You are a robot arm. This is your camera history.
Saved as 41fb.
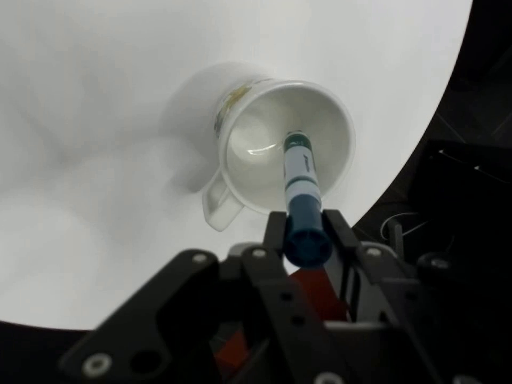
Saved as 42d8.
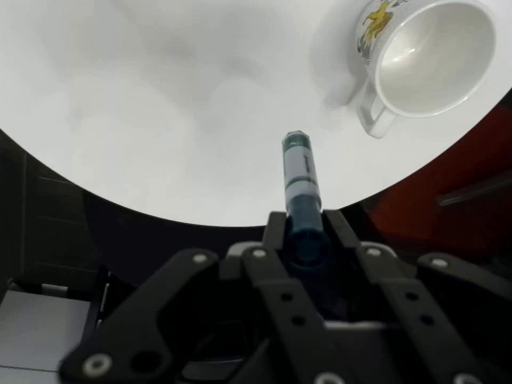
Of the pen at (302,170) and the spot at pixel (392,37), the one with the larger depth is the spot at pixel (392,37).
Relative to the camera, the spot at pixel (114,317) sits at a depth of 9.5 centimetres.
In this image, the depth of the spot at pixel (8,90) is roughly 37.2 centimetres.
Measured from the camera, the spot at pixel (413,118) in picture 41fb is 38.7 centimetres away.
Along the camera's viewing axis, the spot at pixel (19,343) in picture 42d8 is 137.9 centimetres out.
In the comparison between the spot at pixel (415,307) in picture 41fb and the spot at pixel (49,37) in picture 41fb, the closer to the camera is the spot at pixel (415,307) in picture 41fb.
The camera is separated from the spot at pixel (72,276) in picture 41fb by 35.6 centimetres.
